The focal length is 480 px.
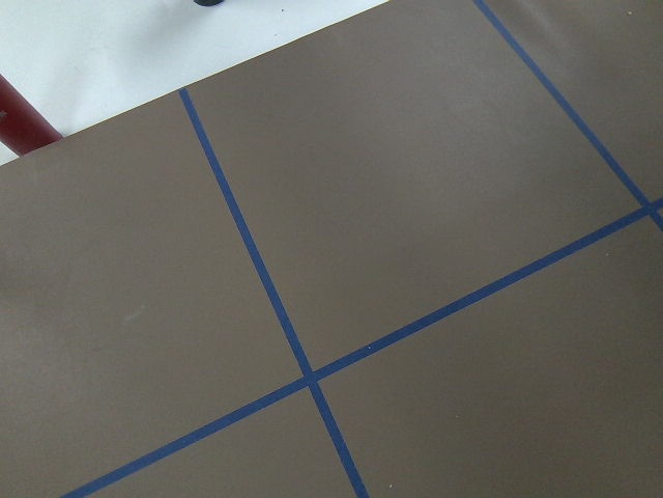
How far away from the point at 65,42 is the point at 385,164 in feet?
1.710

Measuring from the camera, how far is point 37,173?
1.887ft

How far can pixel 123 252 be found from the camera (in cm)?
53.2

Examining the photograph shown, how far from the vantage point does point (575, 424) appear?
0.443 m

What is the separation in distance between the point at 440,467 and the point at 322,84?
44.6 cm

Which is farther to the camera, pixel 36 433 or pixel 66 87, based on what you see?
pixel 66 87

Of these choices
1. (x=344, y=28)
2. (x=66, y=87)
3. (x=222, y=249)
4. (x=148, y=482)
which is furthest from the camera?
(x=66, y=87)

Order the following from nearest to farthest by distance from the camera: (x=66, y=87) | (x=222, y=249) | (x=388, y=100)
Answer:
(x=222, y=249), (x=388, y=100), (x=66, y=87)

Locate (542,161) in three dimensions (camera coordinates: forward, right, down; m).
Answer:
(0.540, 0.236, -0.101)

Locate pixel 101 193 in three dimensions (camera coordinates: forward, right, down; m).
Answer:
(0.561, -0.269, -0.068)

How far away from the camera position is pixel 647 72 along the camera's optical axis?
22.56 inches

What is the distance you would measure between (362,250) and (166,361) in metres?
0.231

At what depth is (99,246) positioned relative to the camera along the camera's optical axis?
0.537 metres

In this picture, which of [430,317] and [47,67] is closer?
[430,317]

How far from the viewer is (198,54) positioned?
67.8 centimetres

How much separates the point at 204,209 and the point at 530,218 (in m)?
0.358

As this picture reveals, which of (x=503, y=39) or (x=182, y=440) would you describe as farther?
(x=503, y=39)

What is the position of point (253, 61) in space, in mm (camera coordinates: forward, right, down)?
(616, -101, -243)

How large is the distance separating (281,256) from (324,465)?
0.692 feet

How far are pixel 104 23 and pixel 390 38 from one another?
1.407 ft

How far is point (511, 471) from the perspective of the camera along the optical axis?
0.432 meters

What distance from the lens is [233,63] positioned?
66.5 centimetres

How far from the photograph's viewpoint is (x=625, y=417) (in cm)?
44.2
